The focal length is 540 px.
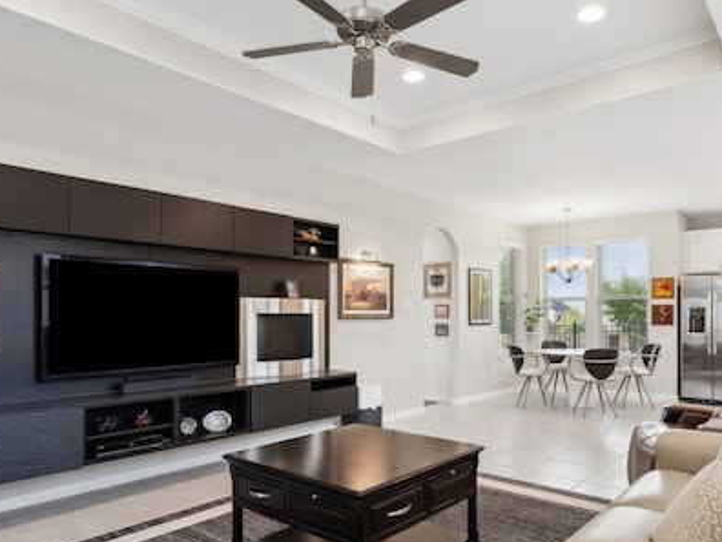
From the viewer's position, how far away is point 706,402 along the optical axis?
22.8 ft

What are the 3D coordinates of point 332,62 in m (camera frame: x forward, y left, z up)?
(3.88, 0.18, 1.41)

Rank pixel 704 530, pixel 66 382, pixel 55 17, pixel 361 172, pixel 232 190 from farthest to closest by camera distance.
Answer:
pixel 361 172
pixel 232 190
pixel 66 382
pixel 55 17
pixel 704 530

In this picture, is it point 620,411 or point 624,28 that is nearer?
point 624,28

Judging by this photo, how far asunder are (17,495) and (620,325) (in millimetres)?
7729

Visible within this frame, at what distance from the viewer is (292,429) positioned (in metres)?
5.08

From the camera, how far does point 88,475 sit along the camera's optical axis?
3.82 meters

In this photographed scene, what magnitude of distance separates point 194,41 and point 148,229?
133 cm

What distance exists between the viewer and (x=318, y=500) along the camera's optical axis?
2175 mm

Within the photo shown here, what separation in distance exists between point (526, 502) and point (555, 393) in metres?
4.57

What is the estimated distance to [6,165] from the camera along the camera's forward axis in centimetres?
356

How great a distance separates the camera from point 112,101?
162 inches

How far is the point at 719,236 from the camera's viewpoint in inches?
290

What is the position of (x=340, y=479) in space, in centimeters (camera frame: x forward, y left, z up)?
(218, 8, -86)

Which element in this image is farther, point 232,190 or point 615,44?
point 232,190

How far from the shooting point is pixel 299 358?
5.06 meters

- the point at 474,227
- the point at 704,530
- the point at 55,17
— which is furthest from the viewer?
the point at 474,227

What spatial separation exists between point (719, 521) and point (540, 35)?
9.74 ft

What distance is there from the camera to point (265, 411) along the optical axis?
173 inches

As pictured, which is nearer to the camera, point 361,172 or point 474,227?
point 361,172

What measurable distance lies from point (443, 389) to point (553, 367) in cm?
160

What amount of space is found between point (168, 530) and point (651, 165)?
5.24 m

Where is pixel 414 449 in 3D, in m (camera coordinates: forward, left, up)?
(2.63, -0.27, -0.90)
